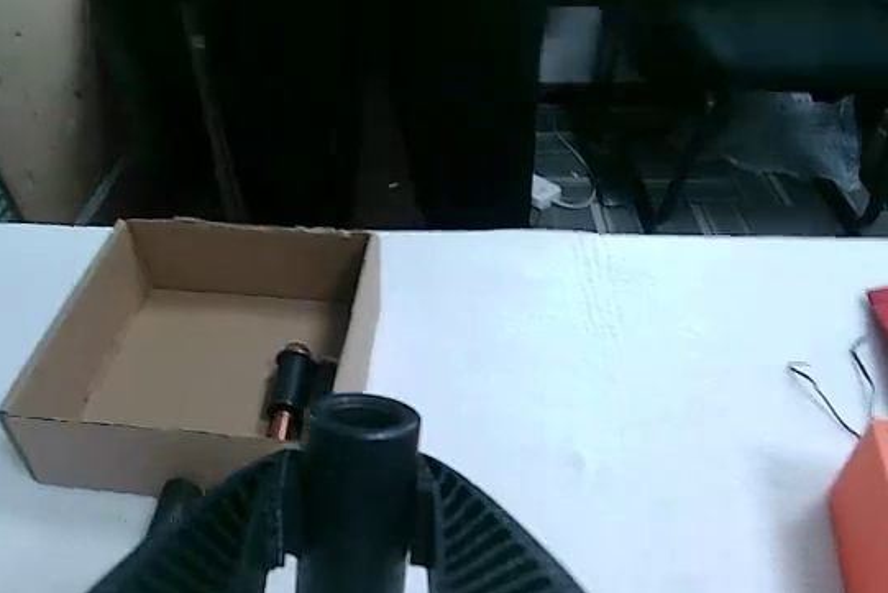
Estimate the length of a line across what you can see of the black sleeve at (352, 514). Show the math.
Actual size ~ 2.1 cm
Edge pixels: (304, 512), (416, 518)
Size in pixels = sqrt((416 - 304)**2 + (518 - 512)**2) = 112 px
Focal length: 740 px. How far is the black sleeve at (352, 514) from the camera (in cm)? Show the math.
Depth = focal length * actual size / size in pixels = 740 * 2.1 / 112 = 13.9 cm
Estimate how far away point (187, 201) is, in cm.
168.0
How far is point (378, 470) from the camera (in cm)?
12.9
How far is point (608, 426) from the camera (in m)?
0.37
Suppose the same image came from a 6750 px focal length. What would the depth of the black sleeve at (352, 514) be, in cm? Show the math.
Depth = focal length * actual size / size in pixels = 6750 * 2.1 / 112 = 126.6 cm
